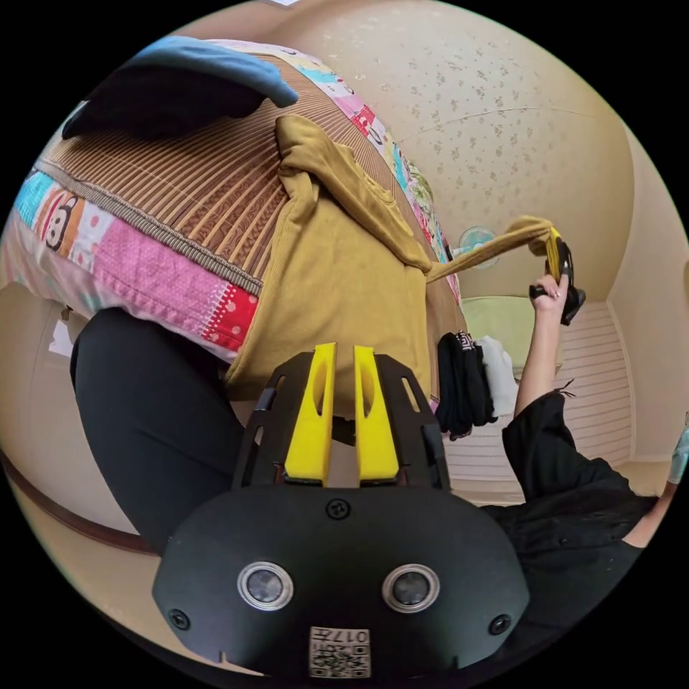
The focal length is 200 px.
### how far away is the point at (379,505) from the camera in this shot
roughly 4.7 cm

### Give me the range from the camera to the point at (473,466).
roughly 192.1 cm

### Okay, the point at (380,303) versus the point at (411,292): which one's closer to the camera?
the point at (380,303)

### Determine whether the point at (396,313) or the point at (475,211) is closer to the camera.
the point at (396,313)

### Taking depth into account, what's the distance between the point at (380,303) and the point at (379,505)?
roughly 27.3 cm

### Quick one: depth of the point at (476,397)?
roughly 53.3 cm

### Please compute the straight-line distance between the point at (476,397) and the point at (475,211).
roughly 147.8 cm

